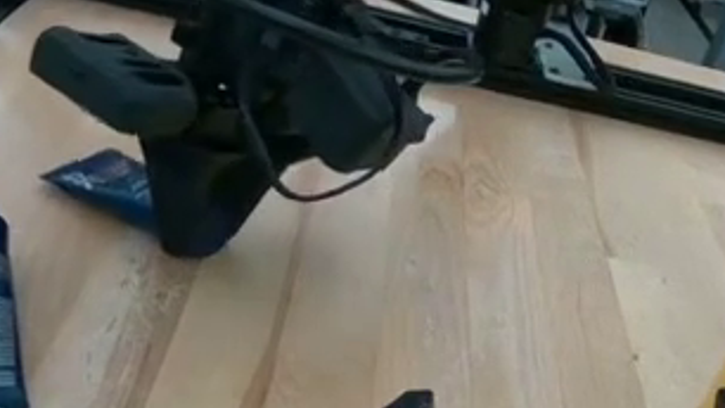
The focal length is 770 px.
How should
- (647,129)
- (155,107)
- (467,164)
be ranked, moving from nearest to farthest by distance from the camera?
(155,107) → (467,164) → (647,129)

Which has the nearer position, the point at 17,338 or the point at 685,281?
the point at 17,338

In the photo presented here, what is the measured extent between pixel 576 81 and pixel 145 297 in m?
0.411

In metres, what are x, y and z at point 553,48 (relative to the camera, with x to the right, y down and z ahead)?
(0.167, -0.135, 0.665)

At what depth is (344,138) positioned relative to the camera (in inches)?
13.31

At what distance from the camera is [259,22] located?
32.4cm

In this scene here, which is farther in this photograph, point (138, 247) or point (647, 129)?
point (647, 129)

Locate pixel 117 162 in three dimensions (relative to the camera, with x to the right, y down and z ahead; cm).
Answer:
(-13.2, -2.1, 45.8)

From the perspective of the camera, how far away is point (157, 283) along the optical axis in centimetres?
39.6

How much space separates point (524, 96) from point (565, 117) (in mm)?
39

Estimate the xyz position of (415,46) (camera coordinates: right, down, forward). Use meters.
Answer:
(0.046, -0.125, 0.634)

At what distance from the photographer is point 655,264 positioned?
0.479 metres

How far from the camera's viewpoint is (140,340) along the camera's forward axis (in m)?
0.363

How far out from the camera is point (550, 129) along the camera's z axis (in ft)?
2.007

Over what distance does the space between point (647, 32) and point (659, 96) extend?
2825mm

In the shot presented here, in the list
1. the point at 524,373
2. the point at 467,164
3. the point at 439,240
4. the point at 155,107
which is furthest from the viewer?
the point at 467,164

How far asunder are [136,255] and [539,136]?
32.5 cm

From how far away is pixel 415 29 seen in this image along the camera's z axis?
68.0 cm

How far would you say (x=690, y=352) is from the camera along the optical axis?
16.21 inches

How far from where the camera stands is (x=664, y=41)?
3.216m

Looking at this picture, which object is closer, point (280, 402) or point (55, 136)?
point (280, 402)

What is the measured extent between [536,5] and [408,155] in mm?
186

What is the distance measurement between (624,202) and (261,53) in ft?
0.997
